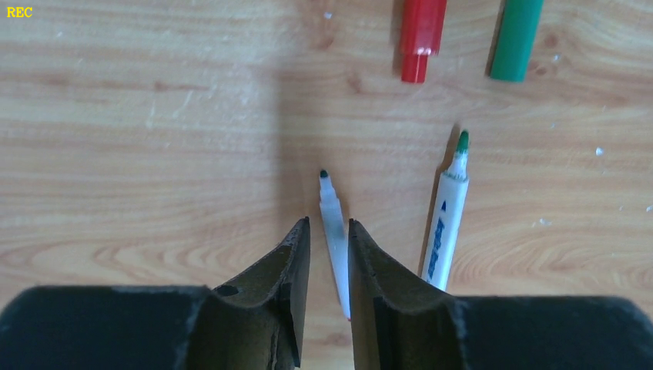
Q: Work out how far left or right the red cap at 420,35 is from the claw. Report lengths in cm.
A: right: 3 cm
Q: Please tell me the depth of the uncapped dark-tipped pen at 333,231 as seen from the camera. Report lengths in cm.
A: 16 cm
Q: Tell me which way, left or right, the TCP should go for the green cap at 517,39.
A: right
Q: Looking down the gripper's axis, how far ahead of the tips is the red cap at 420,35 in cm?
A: 3 cm
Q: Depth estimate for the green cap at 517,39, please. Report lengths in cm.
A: 12 cm
